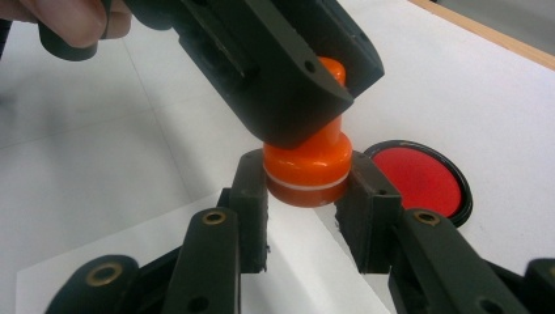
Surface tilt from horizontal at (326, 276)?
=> 1 deg.
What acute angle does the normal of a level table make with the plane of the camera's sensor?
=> 49 deg.
